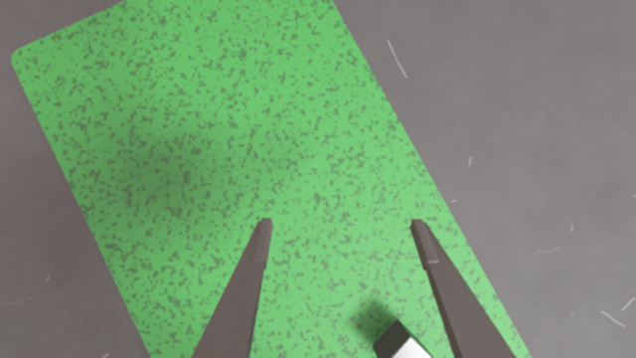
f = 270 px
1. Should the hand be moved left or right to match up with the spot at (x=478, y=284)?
Right
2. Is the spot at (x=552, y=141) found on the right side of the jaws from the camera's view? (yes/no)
Yes
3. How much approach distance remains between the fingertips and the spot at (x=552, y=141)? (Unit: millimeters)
Approx. 116 mm
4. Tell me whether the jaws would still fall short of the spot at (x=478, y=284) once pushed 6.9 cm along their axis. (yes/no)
No
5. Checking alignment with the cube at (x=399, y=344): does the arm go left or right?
Right
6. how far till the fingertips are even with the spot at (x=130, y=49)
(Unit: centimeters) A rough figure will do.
Approx. 16 cm
